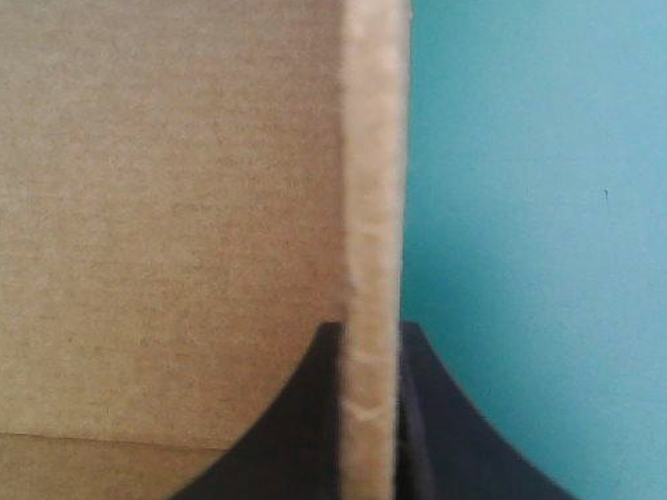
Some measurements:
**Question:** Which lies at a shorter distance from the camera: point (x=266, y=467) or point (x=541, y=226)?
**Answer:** point (x=266, y=467)

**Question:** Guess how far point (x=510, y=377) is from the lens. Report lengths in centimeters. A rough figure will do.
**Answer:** 35

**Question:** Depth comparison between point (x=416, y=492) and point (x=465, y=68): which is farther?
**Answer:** point (x=465, y=68)

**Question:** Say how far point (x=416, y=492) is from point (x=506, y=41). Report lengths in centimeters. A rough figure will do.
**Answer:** 35

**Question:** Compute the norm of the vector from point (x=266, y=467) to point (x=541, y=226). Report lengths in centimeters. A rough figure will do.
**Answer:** 30

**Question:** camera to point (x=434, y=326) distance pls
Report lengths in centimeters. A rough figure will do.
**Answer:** 36

